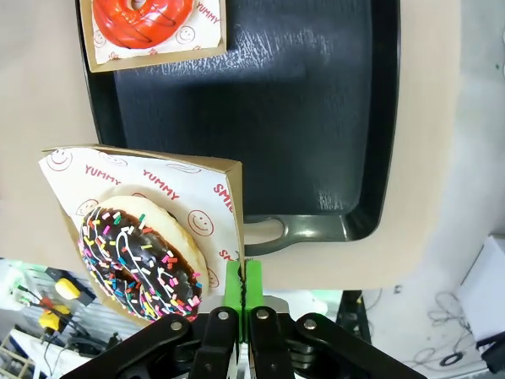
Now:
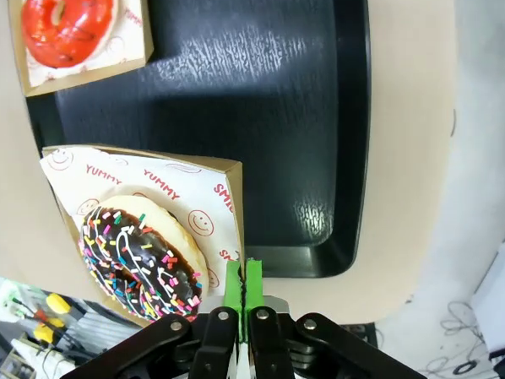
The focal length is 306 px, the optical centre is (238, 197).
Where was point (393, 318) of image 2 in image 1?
[383, 308]
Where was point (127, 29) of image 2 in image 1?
[199, 22]
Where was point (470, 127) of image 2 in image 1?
[459, 126]
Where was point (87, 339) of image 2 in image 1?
[93, 326]
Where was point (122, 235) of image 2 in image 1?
moved
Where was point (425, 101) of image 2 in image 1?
[434, 98]
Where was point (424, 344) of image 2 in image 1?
[412, 335]
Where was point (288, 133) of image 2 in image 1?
[329, 119]
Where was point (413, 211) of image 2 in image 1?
[422, 187]
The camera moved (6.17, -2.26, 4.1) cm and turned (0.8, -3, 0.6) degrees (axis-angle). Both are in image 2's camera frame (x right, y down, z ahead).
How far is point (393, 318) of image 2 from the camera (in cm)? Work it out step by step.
Same point in image 1: (383, 308)
Lens distortion: too large to triangulate
Depth by eye ≈ 155.1 cm
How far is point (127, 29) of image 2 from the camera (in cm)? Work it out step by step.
Same point in image 1: (199, 22)
Lens distortion: too large to triangulate
Depth by eye ≈ 19.7 cm
